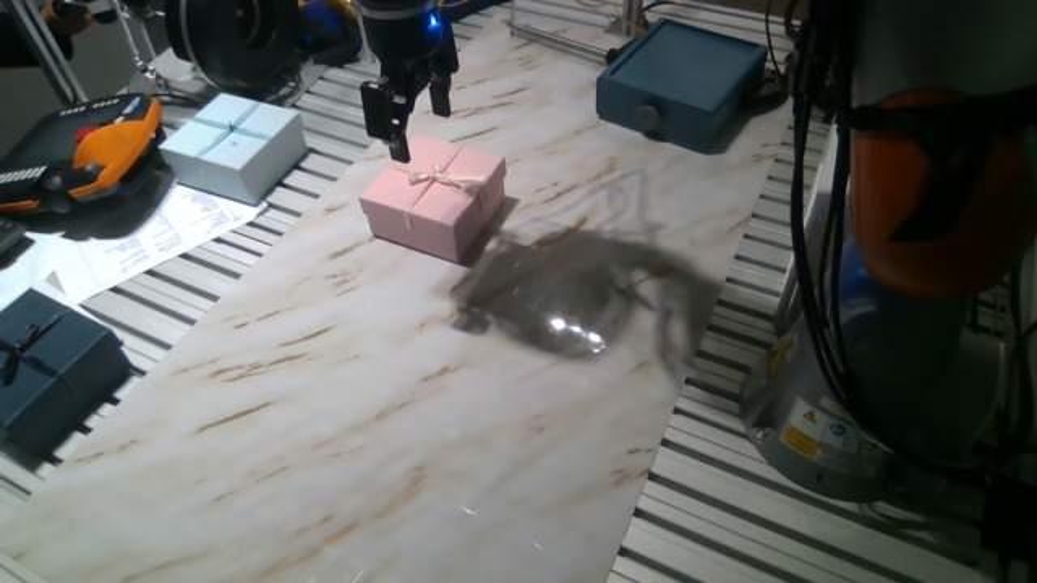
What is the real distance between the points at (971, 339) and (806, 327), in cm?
13.6
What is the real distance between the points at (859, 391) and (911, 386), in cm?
4.2
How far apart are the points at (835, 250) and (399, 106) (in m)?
0.451
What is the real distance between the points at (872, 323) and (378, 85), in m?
0.509
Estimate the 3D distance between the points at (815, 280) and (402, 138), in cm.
43.8
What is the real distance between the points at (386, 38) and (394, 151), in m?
0.123
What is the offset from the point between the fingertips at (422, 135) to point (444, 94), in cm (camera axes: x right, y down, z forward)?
2.5, -4.6, 0.1
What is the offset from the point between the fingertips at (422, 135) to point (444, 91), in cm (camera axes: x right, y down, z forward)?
2.6, -4.9, -0.2
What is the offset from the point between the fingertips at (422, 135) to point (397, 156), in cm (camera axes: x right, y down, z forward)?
-2.0, 3.1, -4.3
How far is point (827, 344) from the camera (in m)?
0.683
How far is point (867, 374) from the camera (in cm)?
66.3
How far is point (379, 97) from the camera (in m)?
0.726
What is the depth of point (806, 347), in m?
0.706
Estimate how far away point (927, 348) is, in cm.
64.9
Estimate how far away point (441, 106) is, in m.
0.854
